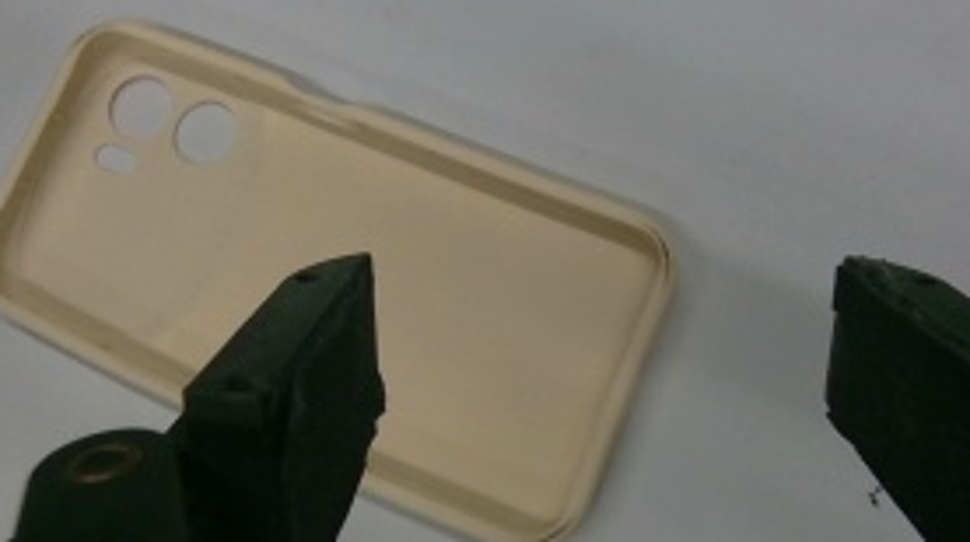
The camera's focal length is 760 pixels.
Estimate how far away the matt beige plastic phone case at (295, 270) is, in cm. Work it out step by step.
True size ≈ 17.0 cm
Edges: (18, 159), (626, 402)
Size in the image = sqrt((626 - 18)^2 + (402 - 159)^2) = 655 px
Distance = focal length * true size / size in the image = 760 * 17.0 / 655 = 19.7 cm
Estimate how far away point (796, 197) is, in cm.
18.1
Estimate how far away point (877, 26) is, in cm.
18.6
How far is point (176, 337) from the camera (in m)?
0.192
